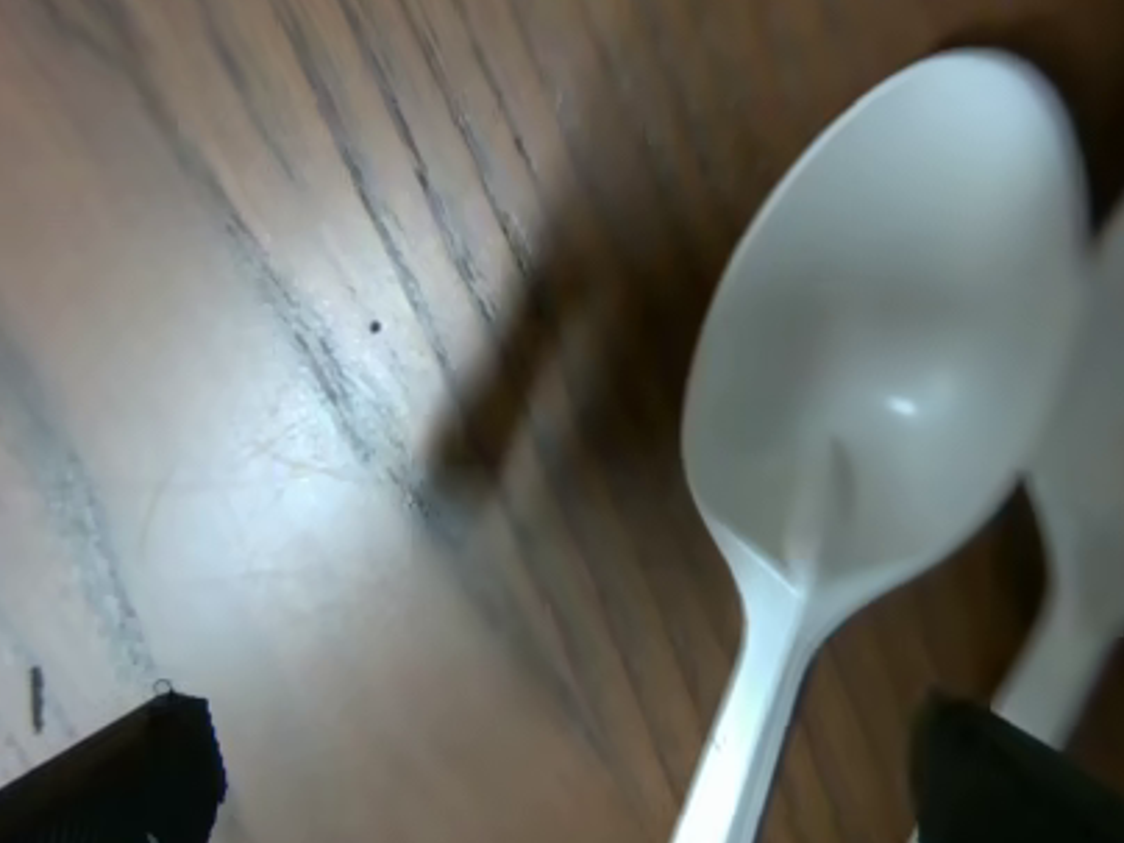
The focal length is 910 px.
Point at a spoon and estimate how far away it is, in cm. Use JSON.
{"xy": [883, 360], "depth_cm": 10.1}
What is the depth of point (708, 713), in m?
0.128
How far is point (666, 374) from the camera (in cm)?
11.1
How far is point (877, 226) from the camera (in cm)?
9.1
